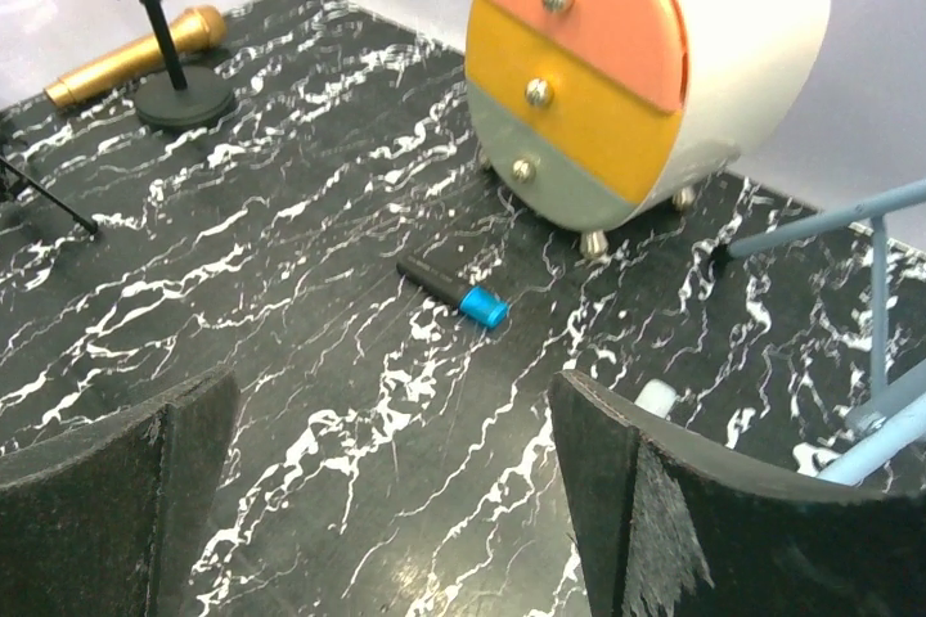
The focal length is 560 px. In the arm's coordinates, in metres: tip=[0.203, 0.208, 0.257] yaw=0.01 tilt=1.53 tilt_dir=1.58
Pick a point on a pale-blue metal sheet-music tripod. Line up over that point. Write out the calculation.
Pale-blue metal sheet-music tripod: pixel (913, 404)
Going straight down, the gripper lands at: (408, 587)
Error right in the image: about 0.236 m
Error up in the image: about 0.043 m
Image right, in the arm's axes = (cos(yaw), sin(yaw)) = (cos(0.01), sin(0.01)) = (1.000, 0.010)
Image up, in the arm's axes = (-sin(yaw), cos(yaw)) = (-0.010, 1.000)
Move = error right * image right + error up * image up = 0.236 * (1.000, 0.010) + 0.043 * (-0.010, 1.000) = (0.236, 0.045) m
Target = tip + move = (0.203, 0.208) + (0.236, 0.045) = (0.439, 0.253) m
Distance to move = sqrt(0.236^2 + 0.045^2) = 0.240 m
Lined up to begin with (within 0.02 m)? 0.240 >= 0.02, so no
